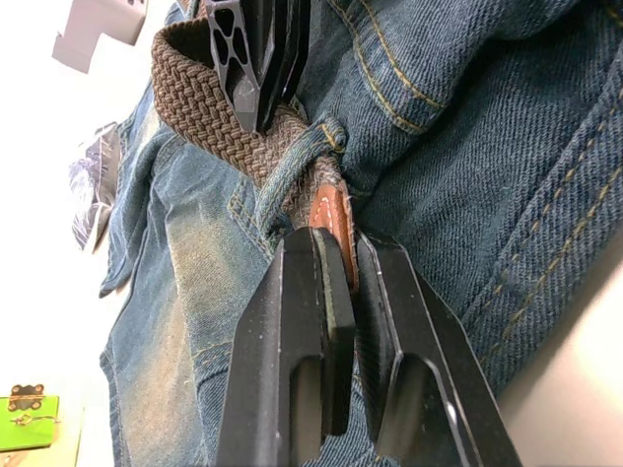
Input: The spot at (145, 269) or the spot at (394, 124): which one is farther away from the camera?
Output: The spot at (145, 269) is more distant.
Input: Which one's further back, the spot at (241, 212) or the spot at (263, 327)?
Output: The spot at (241, 212) is the more distant one.
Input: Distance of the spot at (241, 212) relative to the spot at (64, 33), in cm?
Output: It comes to 74.8 cm.
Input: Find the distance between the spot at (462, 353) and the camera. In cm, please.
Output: About 6.1 cm.
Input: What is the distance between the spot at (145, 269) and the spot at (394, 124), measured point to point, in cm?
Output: My estimate is 27.1 cm.
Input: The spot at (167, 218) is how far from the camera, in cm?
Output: 25.1 cm or so.
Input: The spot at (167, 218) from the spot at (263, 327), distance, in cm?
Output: ~20.8 cm
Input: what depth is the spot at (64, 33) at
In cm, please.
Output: About 70.4 cm.
